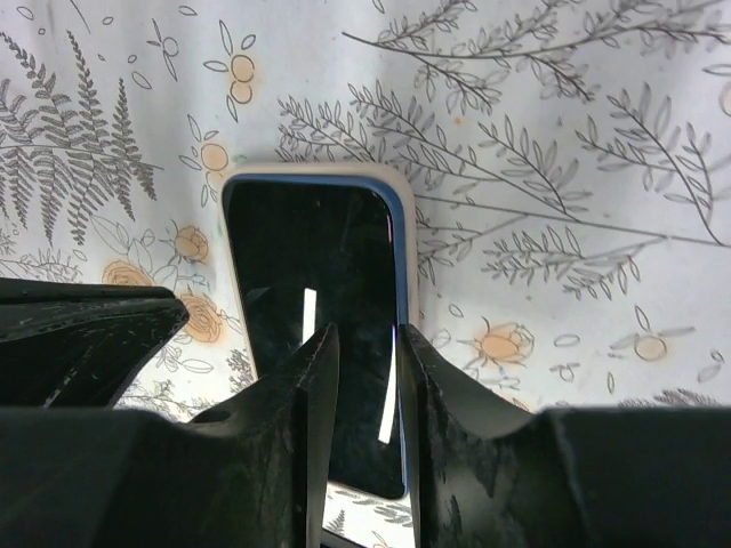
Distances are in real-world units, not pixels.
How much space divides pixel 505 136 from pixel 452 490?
11.1cm

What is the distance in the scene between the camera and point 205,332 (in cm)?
22.1

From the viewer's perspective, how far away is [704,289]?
0.13 m

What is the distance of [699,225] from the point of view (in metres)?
0.13

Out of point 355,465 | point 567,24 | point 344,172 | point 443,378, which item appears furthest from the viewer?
point 355,465

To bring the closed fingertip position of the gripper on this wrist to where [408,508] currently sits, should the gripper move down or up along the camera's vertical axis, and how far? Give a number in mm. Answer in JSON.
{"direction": "down", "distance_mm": 95}

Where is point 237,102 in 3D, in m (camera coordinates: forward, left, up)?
(0.164, 0.049, 0.065)

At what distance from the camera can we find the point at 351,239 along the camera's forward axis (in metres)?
0.15

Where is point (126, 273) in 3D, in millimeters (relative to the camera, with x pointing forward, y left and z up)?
(224, 123, 3)

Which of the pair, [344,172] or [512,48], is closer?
[512,48]

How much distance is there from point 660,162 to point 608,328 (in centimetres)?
5.5

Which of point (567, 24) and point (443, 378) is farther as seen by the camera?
point (567, 24)

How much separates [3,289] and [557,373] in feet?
0.62

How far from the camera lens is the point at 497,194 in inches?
5.70

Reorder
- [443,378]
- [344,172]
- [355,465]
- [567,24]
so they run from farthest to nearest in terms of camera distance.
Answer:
[355,465]
[344,172]
[567,24]
[443,378]

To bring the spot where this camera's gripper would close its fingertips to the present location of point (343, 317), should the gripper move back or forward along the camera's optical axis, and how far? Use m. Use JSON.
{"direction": "forward", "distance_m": 0.019}

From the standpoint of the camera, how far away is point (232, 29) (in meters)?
0.15

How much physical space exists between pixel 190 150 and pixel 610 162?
153 mm

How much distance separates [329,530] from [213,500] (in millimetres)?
238

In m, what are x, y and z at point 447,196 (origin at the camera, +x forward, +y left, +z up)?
(0.151, -0.026, 0.028)

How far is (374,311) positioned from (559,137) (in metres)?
0.08

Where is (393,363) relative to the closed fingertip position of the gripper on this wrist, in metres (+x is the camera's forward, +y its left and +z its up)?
(0.019, -0.011, -0.013)

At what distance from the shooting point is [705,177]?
0.403ft

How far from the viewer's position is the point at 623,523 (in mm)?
29

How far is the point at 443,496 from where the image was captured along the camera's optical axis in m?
0.06

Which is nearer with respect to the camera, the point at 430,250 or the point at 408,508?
the point at 430,250

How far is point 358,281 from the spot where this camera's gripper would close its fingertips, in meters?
0.02
